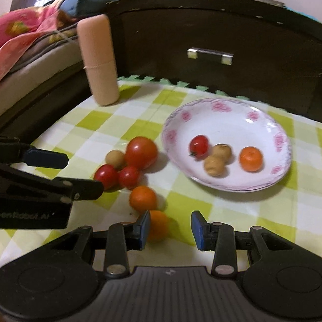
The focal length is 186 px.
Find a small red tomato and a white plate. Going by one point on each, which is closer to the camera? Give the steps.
Small red tomato: at (199, 145), depth ~ 23.4 cm
White plate: at (262, 123), depth ~ 26.6 cm
Comparison: 23.4 < 26.6
Answer: small red tomato
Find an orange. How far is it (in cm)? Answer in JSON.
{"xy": [251, 159], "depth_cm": 21.6}
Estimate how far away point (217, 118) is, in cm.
29.3
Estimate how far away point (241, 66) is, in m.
0.306
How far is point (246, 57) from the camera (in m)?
0.286
